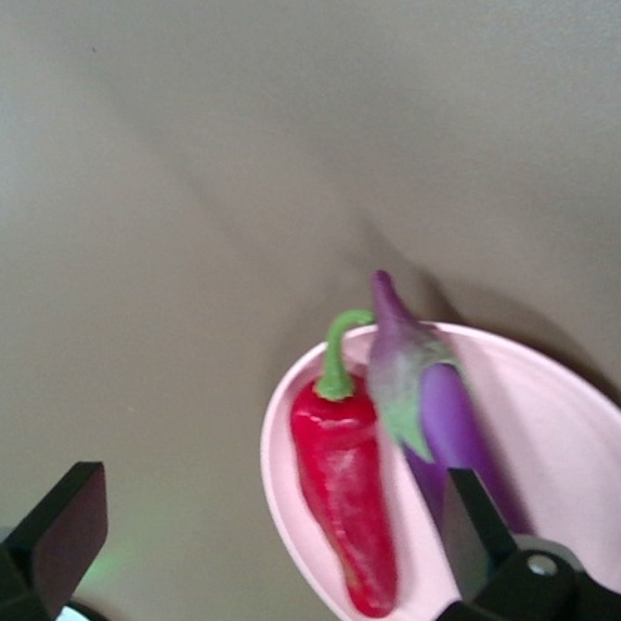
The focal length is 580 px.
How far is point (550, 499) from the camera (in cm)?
25.7
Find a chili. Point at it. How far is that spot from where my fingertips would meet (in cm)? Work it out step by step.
Where the fingertips would meet: pixel (276, 500), depth ~ 16.4 cm
Chili: pixel (343, 483), depth ~ 27.4 cm
Ahead = object depth - fingertip depth = 27.4 - 16.4 = 11.0 cm
Right of the fingertips ~ 2.5 cm
Down from the fingertips ~ 3.3 cm
Distance = sqrt(ahead**2 + right**2 + down**2) = sqrt(11.0**2 + 2.5**2 + 3.3**2) = 11.8 cm
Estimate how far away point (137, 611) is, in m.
0.487
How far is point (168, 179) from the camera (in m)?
0.322
